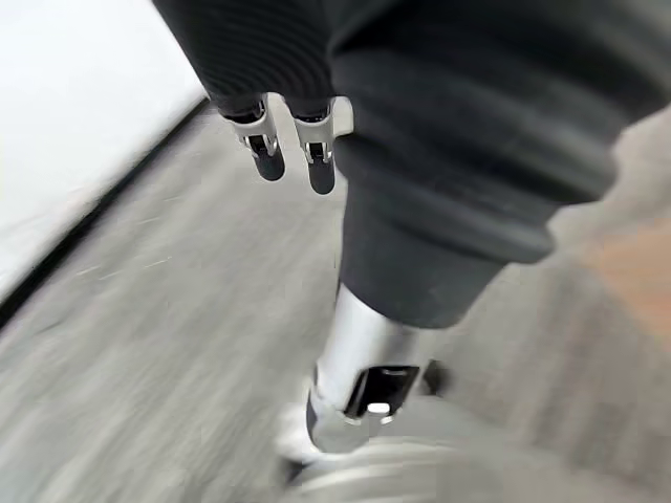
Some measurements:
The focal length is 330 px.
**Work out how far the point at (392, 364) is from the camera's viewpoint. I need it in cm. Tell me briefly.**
Relative to the camera, the point at (392, 364) sits at a depth of 9.7 centimeters.

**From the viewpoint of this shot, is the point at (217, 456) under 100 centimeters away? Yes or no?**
Yes.

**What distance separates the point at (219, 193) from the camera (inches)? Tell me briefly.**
The point at (219, 193) sits 26.7 inches from the camera.

